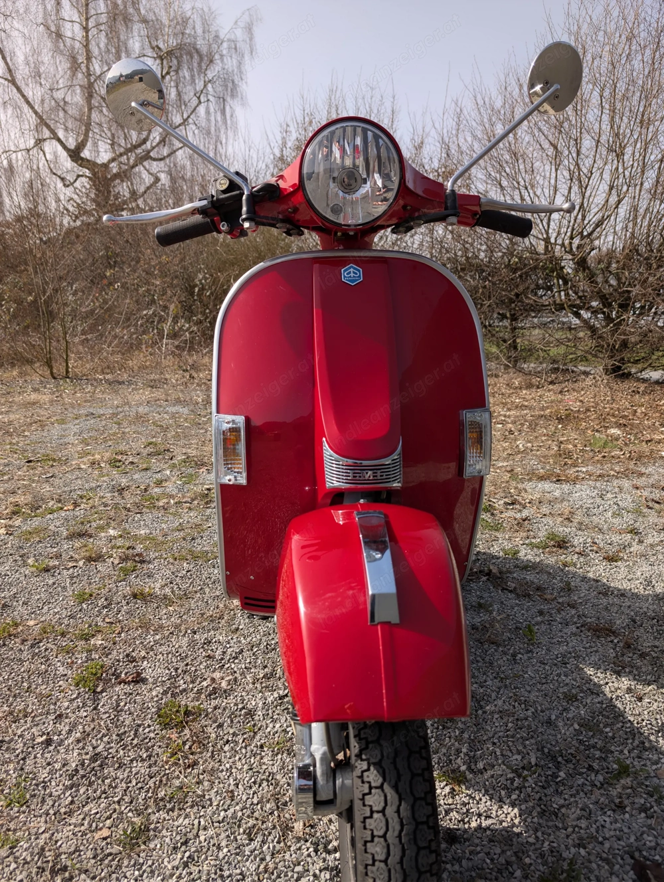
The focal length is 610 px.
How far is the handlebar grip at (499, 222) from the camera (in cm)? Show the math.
Opposite edges: (478, 216), (531, 229)
Physical size: about 9.6 cm
Size in the image = sqrt((531 - 478)^2 + (229 - 216)^2) = 55 px
Depth = focal length * physical size / size in the image = 610 * 9.6 / 55 = 106.5 cm
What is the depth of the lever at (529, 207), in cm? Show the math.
Opposite edges: (479, 203), (575, 208)
Physical size: about 16.1 cm
Size in the image = sqrt((575 - 479)^2 + (208 - 203)^2) = 96 px
Depth = focal length * physical size / size in the image = 610 * 16.1 / 96 = 102.3 cm
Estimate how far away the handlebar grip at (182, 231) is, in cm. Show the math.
Opposite edges: (155, 238), (214, 221)
Physical size: about 10.3 cm
Size in the image = sqrt((214 - 155)^2 + (238 - 221)^2) = 61 px
Depth = focal length * physical size / size in the image = 610 * 10.3 / 61 = 103.0 cm
